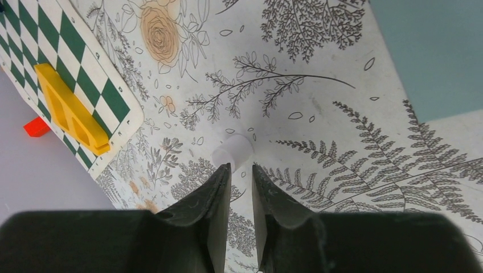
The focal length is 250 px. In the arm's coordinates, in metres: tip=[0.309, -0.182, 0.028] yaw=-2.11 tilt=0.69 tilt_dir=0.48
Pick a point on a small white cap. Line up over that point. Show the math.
Small white cap: at (233, 152)
Going straight down, the gripper lands at: (255, 155)
Offset right in the image ≈ -0.010 m
Offset up in the image ≈ 0.005 m
Image right, in the arm's axes = (cos(yaw), sin(yaw)) = (cos(-2.11), sin(-2.11)) = (-0.513, -0.858)
Image up, in the arm's axes = (-sin(yaw), cos(yaw)) = (0.858, -0.513)
Move = offset right × image right + offset up × image up = -0.010 × (-0.513, -0.858) + 0.005 × (0.858, -0.513) = (0.009, 0.006) m
New position = tip + move = (0.309, -0.182) + (0.009, 0.006) = (0.318, -0.176) m
Length of the move = √(0.009² + 0.006²) = 0.011 m
Already lined up (within 0.02 m)? 0.011 < 0.02, so yes
